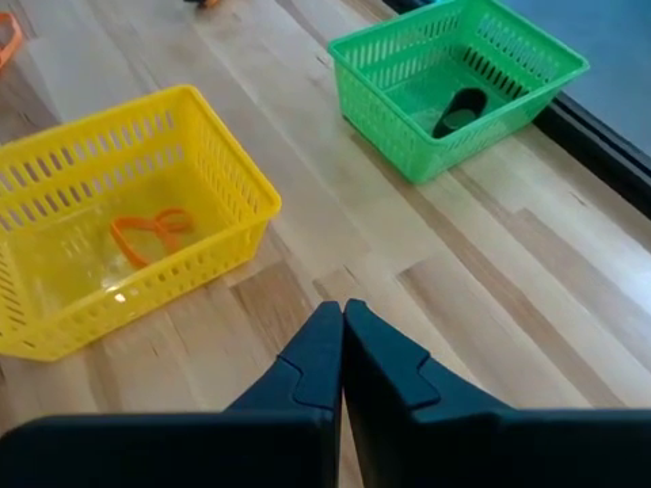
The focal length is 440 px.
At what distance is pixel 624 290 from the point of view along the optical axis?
11.15 inches

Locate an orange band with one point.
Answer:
[149, 233]

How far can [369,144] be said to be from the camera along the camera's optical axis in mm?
330

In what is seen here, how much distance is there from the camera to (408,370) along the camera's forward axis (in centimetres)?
7.0

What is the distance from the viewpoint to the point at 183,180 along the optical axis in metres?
0.290

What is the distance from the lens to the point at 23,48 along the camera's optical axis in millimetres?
354

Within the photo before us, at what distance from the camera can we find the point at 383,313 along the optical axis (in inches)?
10.19

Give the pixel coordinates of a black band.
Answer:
(459, 113)

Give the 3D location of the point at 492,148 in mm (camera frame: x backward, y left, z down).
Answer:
(-341, -127, -73)

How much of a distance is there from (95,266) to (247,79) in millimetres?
196

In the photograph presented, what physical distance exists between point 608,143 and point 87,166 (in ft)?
1.179

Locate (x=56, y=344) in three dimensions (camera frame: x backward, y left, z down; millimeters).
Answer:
(-204, 129, 48)

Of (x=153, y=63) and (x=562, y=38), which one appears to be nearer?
(x=153, y=63)

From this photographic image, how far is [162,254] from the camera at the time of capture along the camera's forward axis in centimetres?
26.1

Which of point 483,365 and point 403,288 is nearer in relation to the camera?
point 483,365

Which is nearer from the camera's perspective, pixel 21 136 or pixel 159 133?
pixel 159 133

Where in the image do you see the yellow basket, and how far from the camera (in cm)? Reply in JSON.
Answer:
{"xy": [91, 217], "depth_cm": 26.9}

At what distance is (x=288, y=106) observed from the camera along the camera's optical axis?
34.5cm

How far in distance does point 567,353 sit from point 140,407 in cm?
23.6

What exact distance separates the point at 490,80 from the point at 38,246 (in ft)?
1.163

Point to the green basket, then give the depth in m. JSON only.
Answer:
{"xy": [459, 75], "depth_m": 0.378}
